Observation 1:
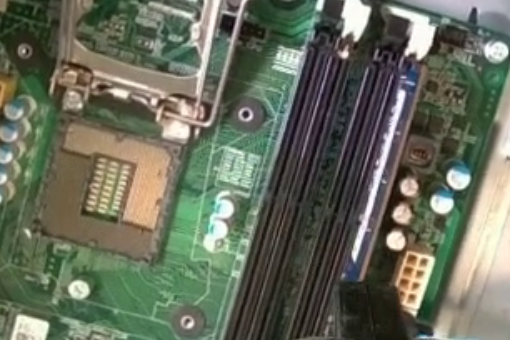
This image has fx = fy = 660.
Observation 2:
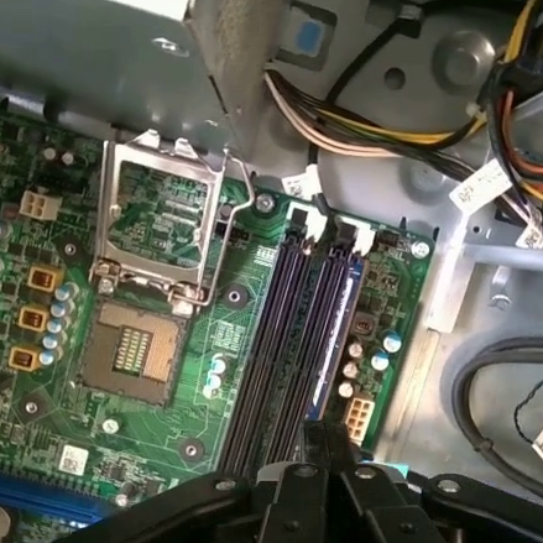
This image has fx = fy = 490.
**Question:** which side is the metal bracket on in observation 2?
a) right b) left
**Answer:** b

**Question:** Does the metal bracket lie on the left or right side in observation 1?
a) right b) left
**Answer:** b

